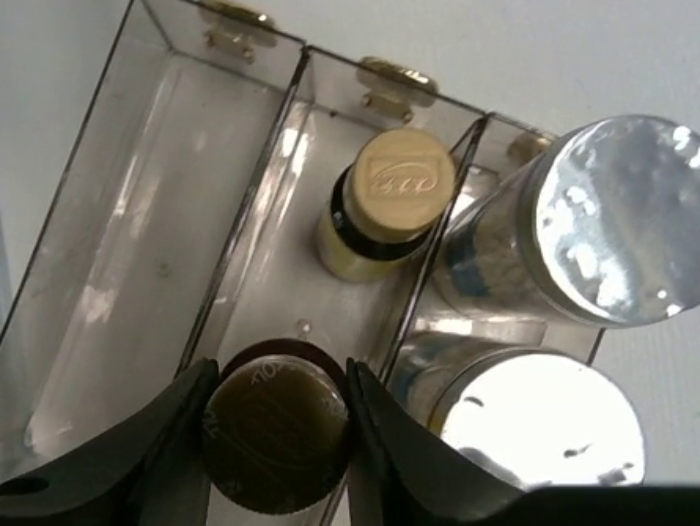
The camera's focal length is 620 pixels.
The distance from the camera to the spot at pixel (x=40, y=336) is 0.308 meters.
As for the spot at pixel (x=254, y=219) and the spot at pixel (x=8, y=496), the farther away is the spot at pixel (x=254, y=219).
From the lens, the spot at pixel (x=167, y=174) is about 0.317 meters away.
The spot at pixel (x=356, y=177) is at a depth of 0.163 meters.
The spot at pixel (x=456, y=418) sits 0.163 meters from the camera.
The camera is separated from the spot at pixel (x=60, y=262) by 0.311 meters.
